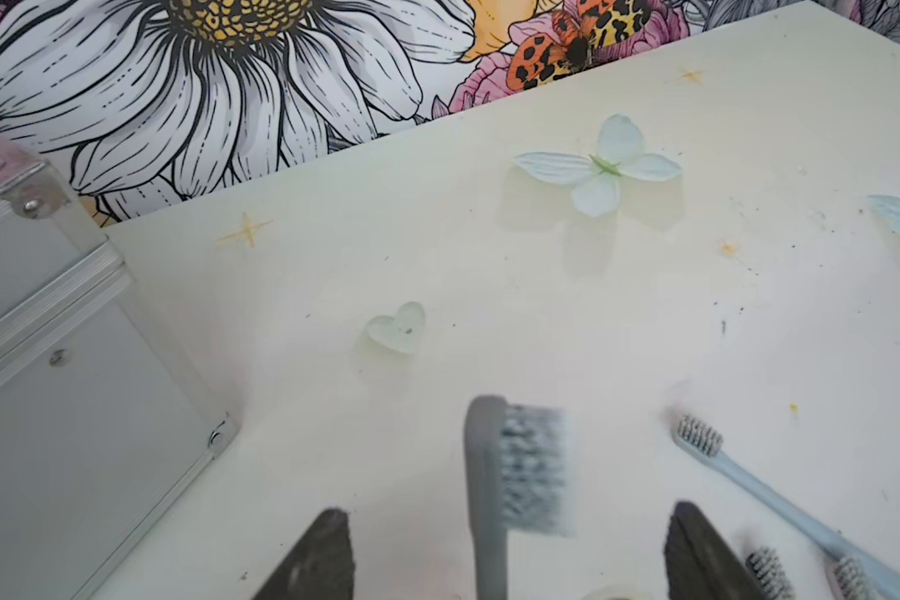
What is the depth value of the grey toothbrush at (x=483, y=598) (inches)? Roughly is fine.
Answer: 4
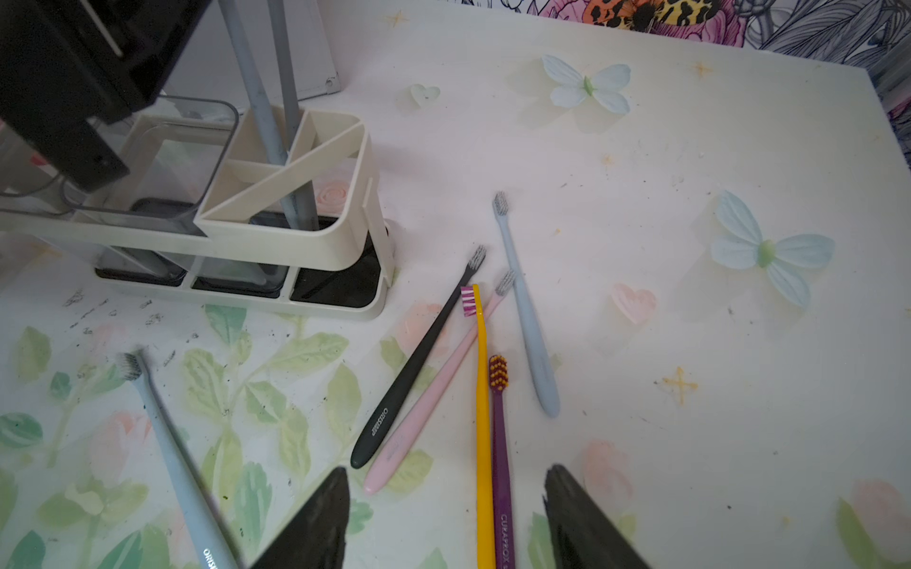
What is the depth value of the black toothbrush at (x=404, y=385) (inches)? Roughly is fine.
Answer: 9
